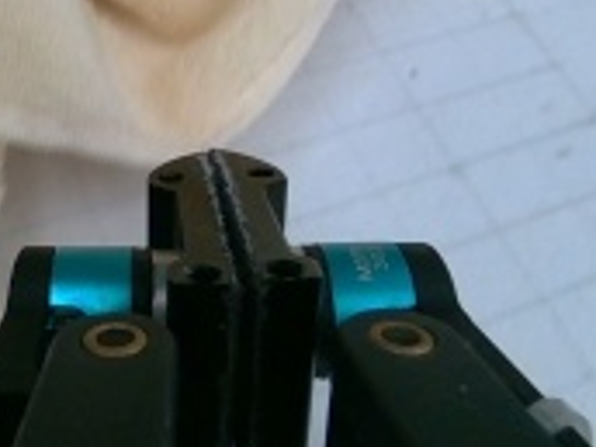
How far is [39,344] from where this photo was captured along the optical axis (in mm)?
77

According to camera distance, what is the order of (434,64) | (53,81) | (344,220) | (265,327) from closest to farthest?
1. (265,327)
2. (53,81)
3. (344,220)
4. (434,64)

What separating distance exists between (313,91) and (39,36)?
0.086 meters

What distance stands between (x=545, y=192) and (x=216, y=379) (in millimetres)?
151

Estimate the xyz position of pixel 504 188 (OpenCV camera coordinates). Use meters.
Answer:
(0.051, -0.009, 0.210)

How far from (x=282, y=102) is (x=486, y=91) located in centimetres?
5.9

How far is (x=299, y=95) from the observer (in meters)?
0.206

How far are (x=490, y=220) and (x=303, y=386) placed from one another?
0.129 m

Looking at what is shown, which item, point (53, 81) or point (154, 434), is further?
point (53, 81)

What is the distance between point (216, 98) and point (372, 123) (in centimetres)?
4.5

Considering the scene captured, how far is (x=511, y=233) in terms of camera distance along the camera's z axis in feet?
0.671

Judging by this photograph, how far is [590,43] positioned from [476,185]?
0.069 metres

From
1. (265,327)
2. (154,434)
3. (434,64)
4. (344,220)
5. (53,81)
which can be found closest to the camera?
(154,434)

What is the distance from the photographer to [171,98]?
185 mm

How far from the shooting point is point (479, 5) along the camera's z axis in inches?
9.44

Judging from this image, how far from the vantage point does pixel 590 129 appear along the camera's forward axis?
0.747 feet

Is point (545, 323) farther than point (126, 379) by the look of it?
Yes

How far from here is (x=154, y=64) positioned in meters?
0.189

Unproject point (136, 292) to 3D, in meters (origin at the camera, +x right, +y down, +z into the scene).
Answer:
(-0.018, 0.008, 0.084)

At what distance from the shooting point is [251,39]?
19.0 cm

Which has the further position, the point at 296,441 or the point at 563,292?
the point at 563,292

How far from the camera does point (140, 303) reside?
0.083 m

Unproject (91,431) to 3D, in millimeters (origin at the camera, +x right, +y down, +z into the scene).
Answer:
(-16, 16, 58)
